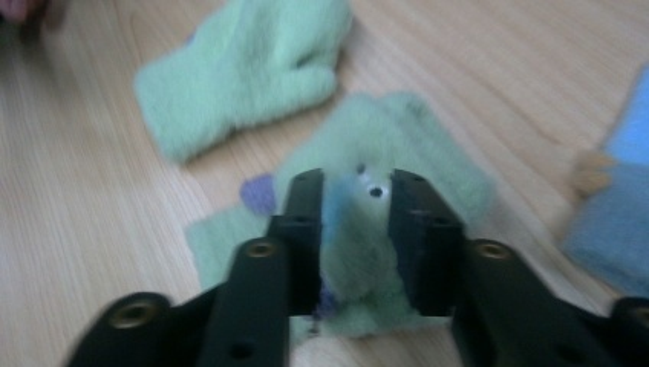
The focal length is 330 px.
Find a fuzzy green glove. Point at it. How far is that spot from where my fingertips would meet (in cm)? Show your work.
Where the fingertips would meet: pixel (350, 208), depth ≈ 11.2 cm
Fuzzy green glove: pixel (248, 74), depth ≈ 15.0 cm
Ahead = object depth − fingertip depth = 15.0 − 11.2 = 3.8 cm
Right of the fingertips ≈ -4.3 cm
Down from the fingertips ≈ -5.8 cm
Straight-line distance = √(ahead² + right² + down²) = √(3.8² + (-4.3)² + (-5.8)²) = 8.2 cm
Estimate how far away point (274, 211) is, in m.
0.11
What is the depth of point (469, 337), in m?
0.06
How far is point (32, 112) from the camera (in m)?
0.18
